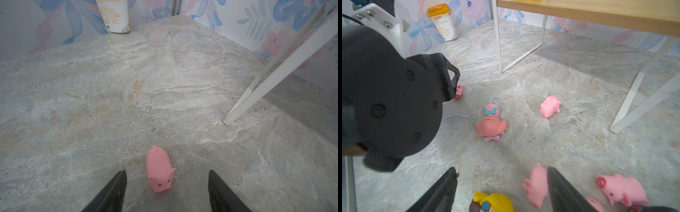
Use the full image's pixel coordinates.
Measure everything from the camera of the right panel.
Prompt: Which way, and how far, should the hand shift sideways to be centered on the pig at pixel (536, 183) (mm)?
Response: About 42 mm to the right.

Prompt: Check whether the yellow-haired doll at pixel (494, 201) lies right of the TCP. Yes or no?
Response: no

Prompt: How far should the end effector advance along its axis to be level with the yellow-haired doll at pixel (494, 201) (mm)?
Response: 18 mm from the fingertips.

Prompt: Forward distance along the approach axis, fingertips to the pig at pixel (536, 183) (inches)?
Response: The pig at pixel (536, 183) is 1.4 in ahead.

